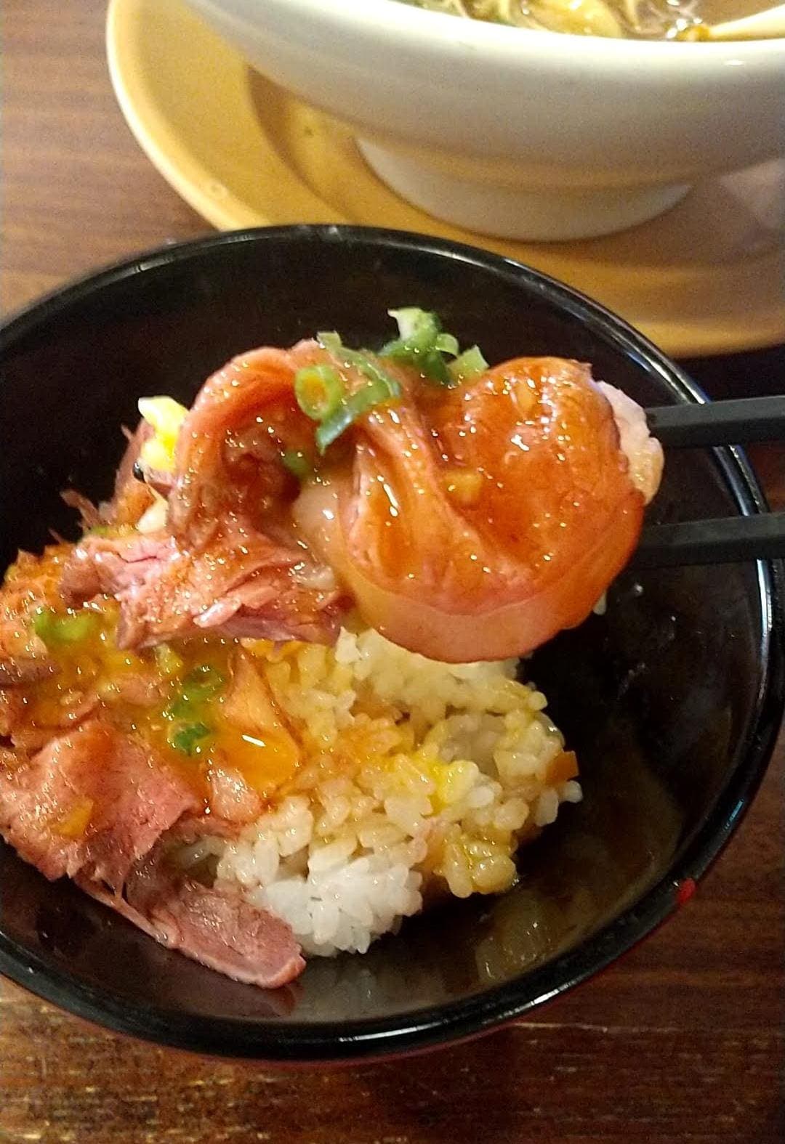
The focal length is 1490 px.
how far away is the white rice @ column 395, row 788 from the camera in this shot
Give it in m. Approximately 0.212 m.
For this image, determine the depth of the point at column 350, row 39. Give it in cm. Around 21.5 cm.
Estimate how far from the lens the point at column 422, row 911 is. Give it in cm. The camera is 21.2 cm from the point at column 422, row 911.
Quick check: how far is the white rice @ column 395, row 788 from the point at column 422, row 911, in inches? approx 0.7 in
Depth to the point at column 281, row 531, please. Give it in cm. 17.4 cm, roughly.
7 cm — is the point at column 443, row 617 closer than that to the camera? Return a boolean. false
